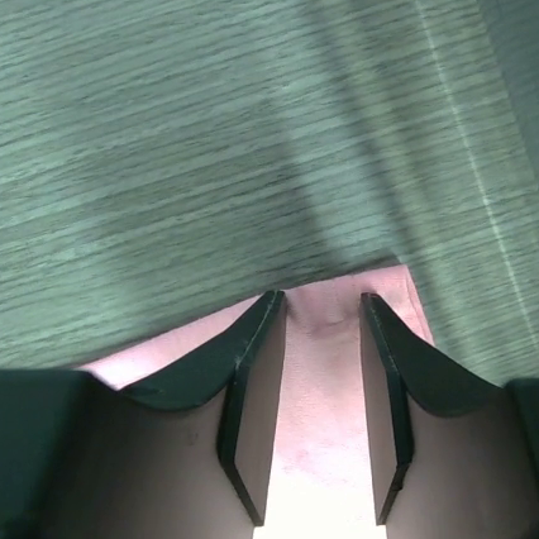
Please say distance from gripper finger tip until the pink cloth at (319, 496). 7.0 cm
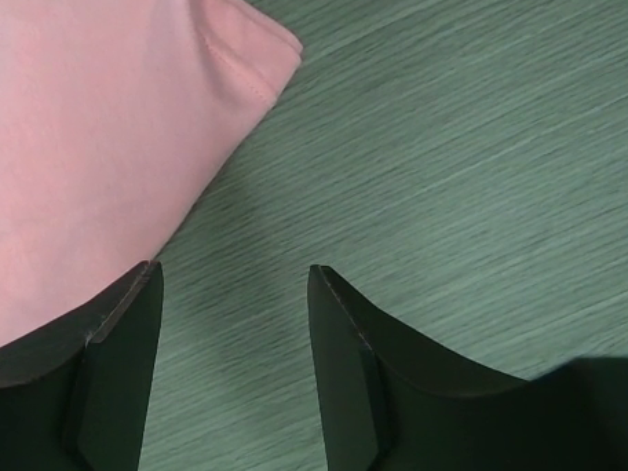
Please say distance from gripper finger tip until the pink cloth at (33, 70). 14.0 cm
